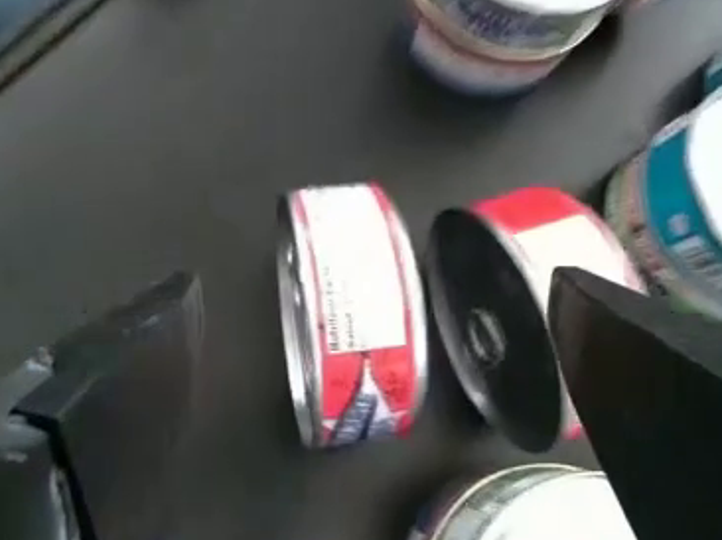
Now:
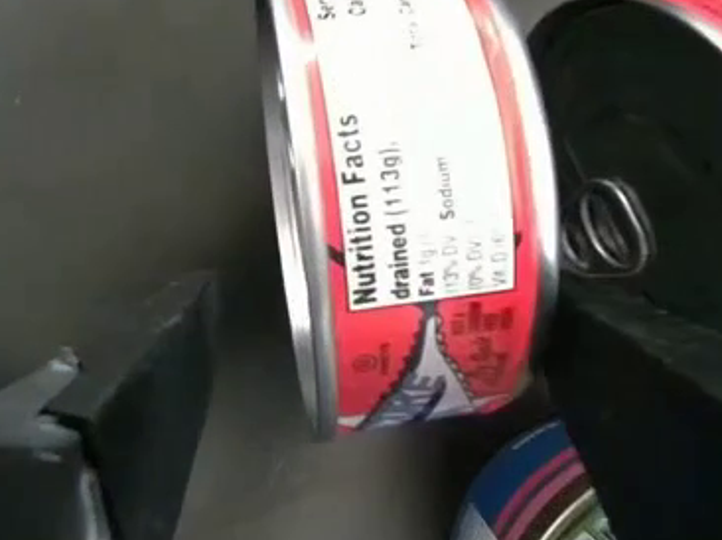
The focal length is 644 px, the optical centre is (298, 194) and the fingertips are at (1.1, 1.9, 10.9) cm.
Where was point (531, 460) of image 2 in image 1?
[451, 490]
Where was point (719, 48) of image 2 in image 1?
[497, 238]
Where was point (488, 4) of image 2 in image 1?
[390, 211]
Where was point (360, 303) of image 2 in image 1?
[332, 350]
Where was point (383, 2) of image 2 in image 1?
[342, 210]
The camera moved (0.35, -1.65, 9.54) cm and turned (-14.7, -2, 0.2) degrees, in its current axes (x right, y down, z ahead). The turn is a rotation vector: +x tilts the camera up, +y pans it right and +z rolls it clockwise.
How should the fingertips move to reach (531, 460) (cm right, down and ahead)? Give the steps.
Match in image 1: (451, 490)
Lens distortion: small
Without the rotation = (451, 490) rotated by (14.7, 2, -0.2) degrees = (463, 308)
Disparity in y = 308 − 460 = -152 px
Pixels from centre = 308 − 194 = 114 px
Depth = (focal length × move down − pixels from centre × move ahead) / disparity = (644 × (-1.65) − 114 × 9.54) / (-152) = (-1062.6 − 1087.56) / (-152) = -2150.16 / (-152) = 14.1 cm
Right of the camera = (x − centre x) × depth / focal length = (531 − 298) × 14.1 / 644 = 5.1 cm
Down from the camera = (y − centre y) × depth / focal length = (460 − 194) × 14.1 / 644 = 5.8 cm
From the fingertips = (right, down, depth) − fingertips = (5.1, 5.8, 14.1) − (1.1, 1.9, 10.9) = (4.0, 3.9, 3.2) cm
Between the fingers? no
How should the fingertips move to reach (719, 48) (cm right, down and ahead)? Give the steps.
Match in image 1: (497, 238)
Lens distortion: small
Without the rotation = (497, 238) rotated by (14.7, 2, -0.2) degrees = (525, 70)
Disparity in x = 525 − 719 = -194 px
Pixels from centre = 525 − 298 = 227 px
Depth = (focal length × move right − pixels from centre × move ahead) / disparity = (644 × 0.35 − 227 × 9.54) / (-194) = (225.4 − 2165.58) / (-194) = -1940.18 / (-194) = 10.0 cm
Right of the camera = (x − centre x) × depth / focal length = (719 − 298) × 10.0 / 644 = 6.5 cm
Down from the camera = (y − centre y) × depth / focal length = (48 − 194) × 10.0 / 644 = -2.3 cm
From the fingertips = (right, down, depth) − fingertips = (6.5, -2.3, 10.0) − (1.1, 1.9, 10.9) = (5.4, -4.2, -0.9) cm
Between the fingers? no
